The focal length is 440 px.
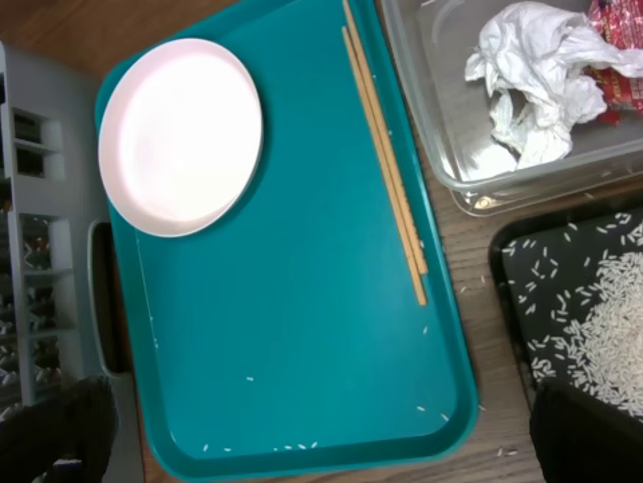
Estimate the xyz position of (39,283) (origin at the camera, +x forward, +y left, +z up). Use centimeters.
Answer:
(38.0, 24.8, -3.7)

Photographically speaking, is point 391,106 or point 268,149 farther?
point 268,149

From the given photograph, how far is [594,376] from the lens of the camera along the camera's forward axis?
29.5 centimetres

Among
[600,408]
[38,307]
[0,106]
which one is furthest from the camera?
[0,106]

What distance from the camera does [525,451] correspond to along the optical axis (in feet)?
1.02

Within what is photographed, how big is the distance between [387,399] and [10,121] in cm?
39.5

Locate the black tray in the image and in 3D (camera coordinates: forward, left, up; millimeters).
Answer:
[520,295], at (314, -144, -39)

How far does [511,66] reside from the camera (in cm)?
29.1

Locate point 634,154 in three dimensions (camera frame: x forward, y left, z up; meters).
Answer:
(0.225, -0.163, 0.045)

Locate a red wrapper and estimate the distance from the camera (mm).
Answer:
[627,30], 272 mm

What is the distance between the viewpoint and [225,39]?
415 mm

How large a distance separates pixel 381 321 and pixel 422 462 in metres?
0.11

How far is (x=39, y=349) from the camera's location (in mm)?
365

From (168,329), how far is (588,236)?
0.37 meters

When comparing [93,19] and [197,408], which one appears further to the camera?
[93,19]

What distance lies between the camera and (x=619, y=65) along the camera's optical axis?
259mm

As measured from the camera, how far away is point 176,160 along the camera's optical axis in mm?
424

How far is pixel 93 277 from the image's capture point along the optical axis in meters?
0.42

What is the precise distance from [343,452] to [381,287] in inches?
5.38
